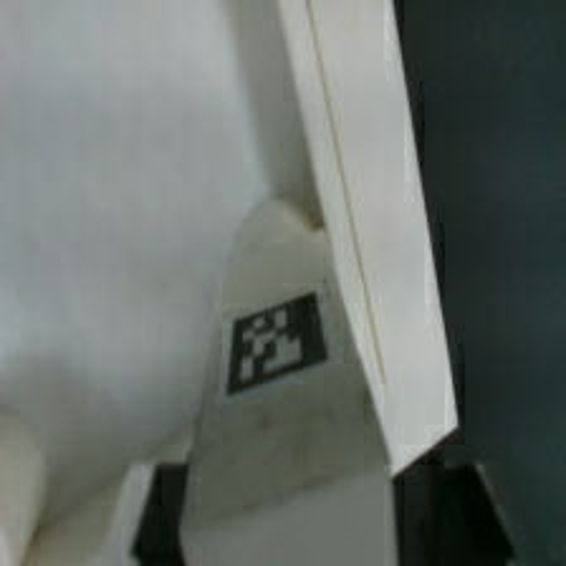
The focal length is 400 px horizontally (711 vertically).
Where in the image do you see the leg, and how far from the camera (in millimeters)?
[286, 380], 73 millimeters

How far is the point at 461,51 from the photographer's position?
139 millimetres

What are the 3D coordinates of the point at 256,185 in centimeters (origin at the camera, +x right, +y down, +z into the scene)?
(-1.1, -1.9, 14.1)

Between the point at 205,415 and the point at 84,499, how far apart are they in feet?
0.37

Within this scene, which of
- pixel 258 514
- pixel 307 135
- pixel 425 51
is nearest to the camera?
pixel 258 514

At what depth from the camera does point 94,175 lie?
0.14 metres

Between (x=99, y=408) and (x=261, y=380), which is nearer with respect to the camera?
(x=261, y=380)

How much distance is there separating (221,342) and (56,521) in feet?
0.37

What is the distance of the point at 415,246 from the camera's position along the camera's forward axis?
123 mm

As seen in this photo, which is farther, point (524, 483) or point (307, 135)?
point (524, 483)

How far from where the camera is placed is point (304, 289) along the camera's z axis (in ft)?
0.30

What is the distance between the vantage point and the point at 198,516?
0.199ft

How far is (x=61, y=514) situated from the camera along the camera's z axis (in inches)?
6.27

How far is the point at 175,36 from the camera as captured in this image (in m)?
0.13

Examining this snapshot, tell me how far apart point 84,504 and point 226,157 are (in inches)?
3.76

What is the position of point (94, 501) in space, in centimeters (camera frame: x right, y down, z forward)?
(-7.5, 4.9, 15.6)

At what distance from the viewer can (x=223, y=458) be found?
0.214 feet

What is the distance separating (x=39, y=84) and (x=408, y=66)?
0.12 meters
